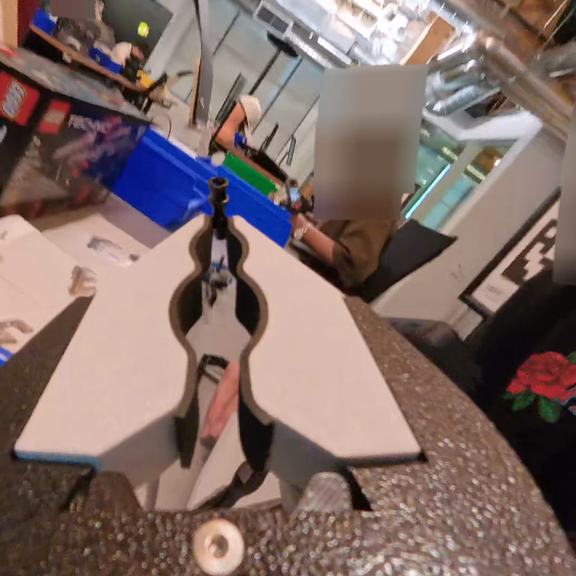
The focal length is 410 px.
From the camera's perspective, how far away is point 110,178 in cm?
52.4

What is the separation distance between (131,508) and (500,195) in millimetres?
4530

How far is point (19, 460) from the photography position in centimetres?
5.9

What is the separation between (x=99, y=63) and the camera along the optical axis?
11.256 feet

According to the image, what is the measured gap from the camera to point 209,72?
1396 mm

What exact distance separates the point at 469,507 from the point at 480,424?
0.61 inches

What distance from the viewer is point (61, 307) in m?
0.28

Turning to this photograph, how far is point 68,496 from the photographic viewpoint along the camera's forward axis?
0.06 metres

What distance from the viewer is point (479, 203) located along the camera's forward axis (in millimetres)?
4105

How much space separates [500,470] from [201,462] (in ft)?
0.83

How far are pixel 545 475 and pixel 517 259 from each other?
27.68 inches

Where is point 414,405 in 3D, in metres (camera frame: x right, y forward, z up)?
(0.021, 0.078, -0.020)

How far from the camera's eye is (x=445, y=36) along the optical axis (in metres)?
3.94

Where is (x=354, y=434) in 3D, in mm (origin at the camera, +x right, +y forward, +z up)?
(10, 72, -23)

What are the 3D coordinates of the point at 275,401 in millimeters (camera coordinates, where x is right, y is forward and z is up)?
(-3, 74, -19)

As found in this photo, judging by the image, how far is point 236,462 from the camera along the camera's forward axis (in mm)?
248

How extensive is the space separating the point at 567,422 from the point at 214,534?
1.249ft
